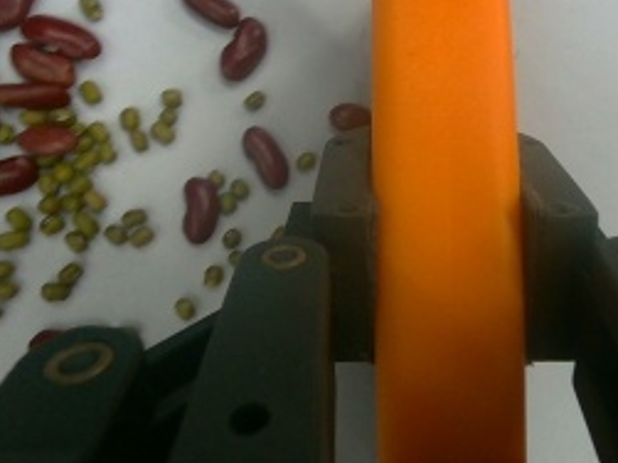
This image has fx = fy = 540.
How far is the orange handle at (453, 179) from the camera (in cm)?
6.8
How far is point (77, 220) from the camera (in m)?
0.116
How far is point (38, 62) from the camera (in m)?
0.117
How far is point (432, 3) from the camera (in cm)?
6.7
